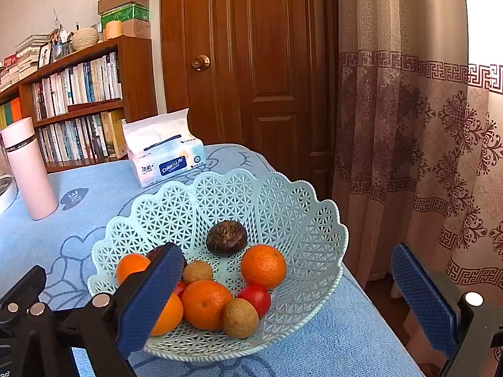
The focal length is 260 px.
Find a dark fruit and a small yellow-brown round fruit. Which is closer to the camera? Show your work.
Dark fruit: at (227, 237), depth ~ 23.8 cm
Small yellow-brown round fruit: at (239, 316), depth ~ 14.8 cm
Depths: 14.8 < 23.8
Closer to the camera: small yellow-brown round fruit
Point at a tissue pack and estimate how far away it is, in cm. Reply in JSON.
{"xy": [163, 149], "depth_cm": 40.0}
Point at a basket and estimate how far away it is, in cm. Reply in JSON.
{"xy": [282, 214], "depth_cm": 26.7}
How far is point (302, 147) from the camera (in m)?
1.203
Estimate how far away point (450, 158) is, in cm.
64.6
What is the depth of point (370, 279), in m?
0.957
